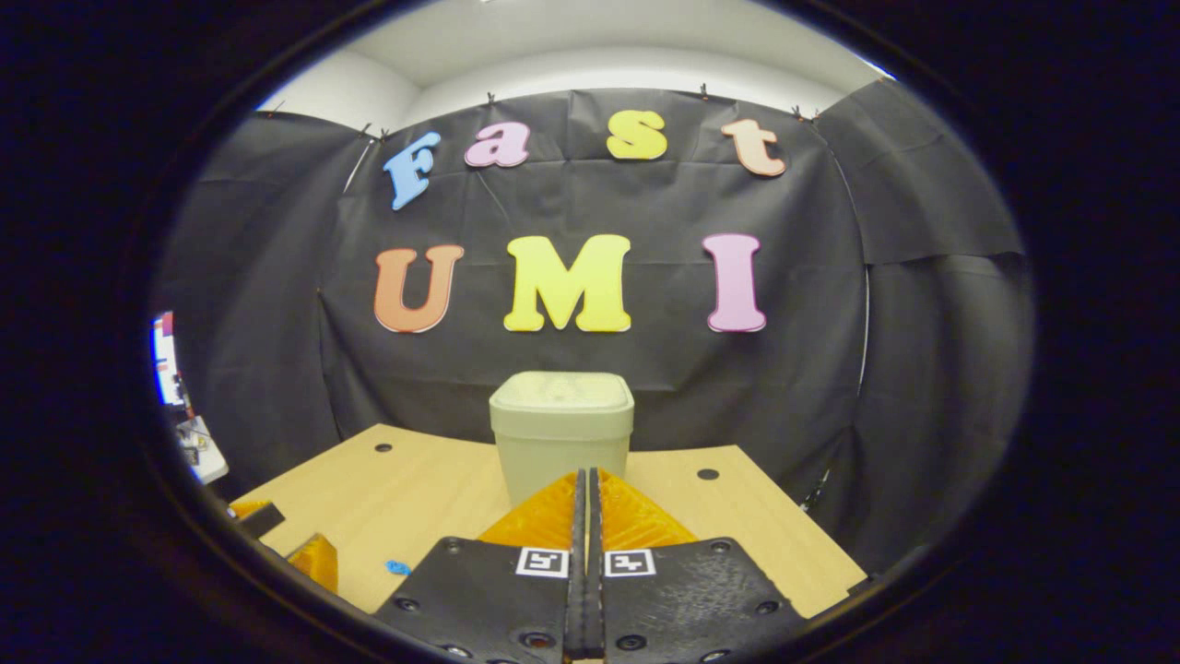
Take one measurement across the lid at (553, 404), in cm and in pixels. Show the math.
Physical span ≈ 19.0 cm
Opposite edges: (489, 403), (632, 407)
Span in pixels = √((632 − 489)² + (407 − 403)²) = 143 px
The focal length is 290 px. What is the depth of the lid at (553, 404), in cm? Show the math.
Depth = focal length × physical span ÷ span in pixels = 290 × 19.0 ÷ 143 = 38.5 cm
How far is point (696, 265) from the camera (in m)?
0.718
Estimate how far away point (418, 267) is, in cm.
74.2
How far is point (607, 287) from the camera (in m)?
0.763
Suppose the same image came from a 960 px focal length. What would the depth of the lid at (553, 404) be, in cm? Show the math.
Depth = focal length × physical span ÷ span in pixels = 960 × 19.0 ÷ 143 = 127.6 cm
